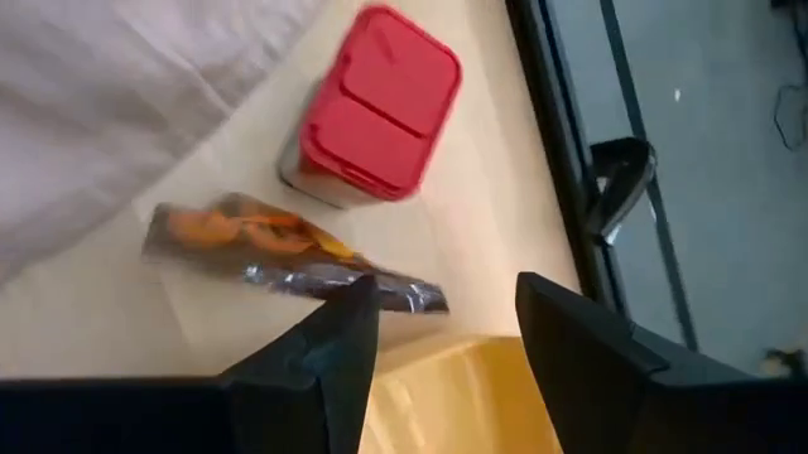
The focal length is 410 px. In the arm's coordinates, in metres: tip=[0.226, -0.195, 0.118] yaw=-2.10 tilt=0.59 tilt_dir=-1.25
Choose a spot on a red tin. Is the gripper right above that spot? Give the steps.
Red tin: pixel (375, 106)
Where the gripper would land: (324, 275)
Offset right in the image ~ -0.002 m
Offset up in the image ~ 0.067 m
Image right, in the arm's axes = (cos(yaw), sin(yaw)) = (cos(-2.10), sin(-2.10)) = (-0.505, -0.863)
Image up, in the arm's axes = (-sin(yaw), cos(yaw)) = (0.863, -0.505)
Move = offset right * image right + offset up * image up = -0.002 * (-0.505, -0.863) + 0.067 * (0.863, -0.505) = (0.059, -0.032) m
Goal = tip + move = (0.226, -0.195) + (0.059, -0.032) = (0.285, -0.227) m
Length of the move = sqrt(0.059**2 + (-0.032)**2) = 0.067 m
Lined up (within 0.02 m)? 0.067 >= 0.02, so no
